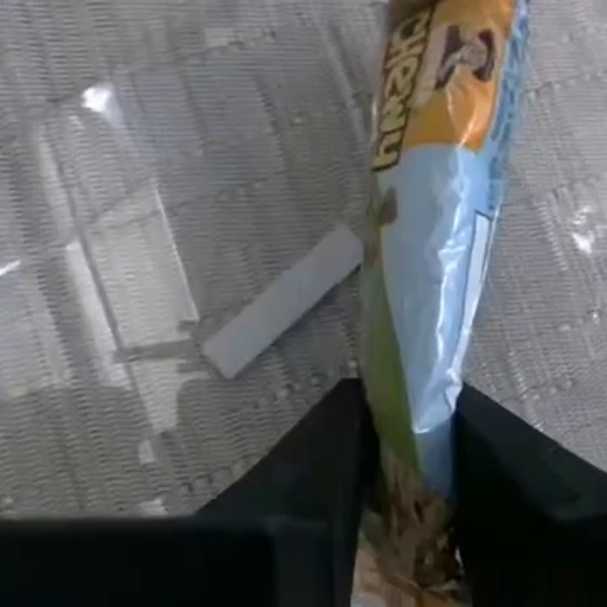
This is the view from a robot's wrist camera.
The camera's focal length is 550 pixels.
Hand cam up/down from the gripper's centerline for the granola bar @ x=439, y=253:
up
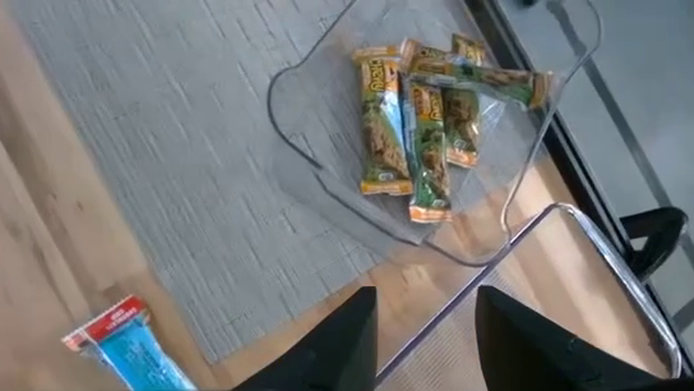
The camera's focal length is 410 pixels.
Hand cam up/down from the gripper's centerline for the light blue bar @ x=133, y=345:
down
